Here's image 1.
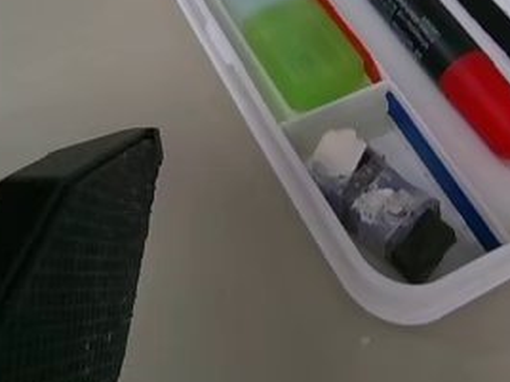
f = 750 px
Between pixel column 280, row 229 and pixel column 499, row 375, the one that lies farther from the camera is pixel column 280, row 229.
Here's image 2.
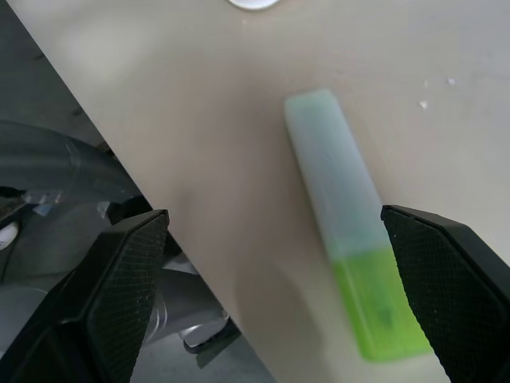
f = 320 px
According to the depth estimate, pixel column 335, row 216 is 15.5 centimetres from the camera.
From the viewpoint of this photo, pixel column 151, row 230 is 9.0 centimetres away.
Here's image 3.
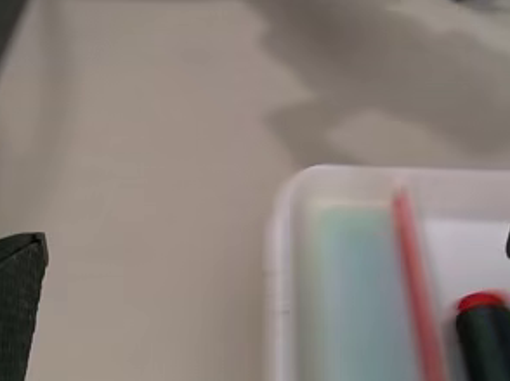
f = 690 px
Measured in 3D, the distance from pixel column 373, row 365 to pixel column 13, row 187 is 13.8 centimetres.
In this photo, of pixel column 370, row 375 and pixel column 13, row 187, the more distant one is pixel column 13, row 187.
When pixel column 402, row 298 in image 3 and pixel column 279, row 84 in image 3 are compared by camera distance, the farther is pixel column 279, row 84 in image 3.
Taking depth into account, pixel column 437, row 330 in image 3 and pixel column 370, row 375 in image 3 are 2.8 centimetres apart.
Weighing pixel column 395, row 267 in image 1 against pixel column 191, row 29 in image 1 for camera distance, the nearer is pixel column 395, row 267 in image 1.
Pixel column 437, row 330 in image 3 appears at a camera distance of 20.2 centimetres.
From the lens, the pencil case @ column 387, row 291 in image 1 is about 19.3 centimetres away.
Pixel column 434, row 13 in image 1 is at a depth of 23.4 centimetres.
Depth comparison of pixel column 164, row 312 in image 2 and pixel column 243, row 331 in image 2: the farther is pixel column 164, row 312 in image 2.
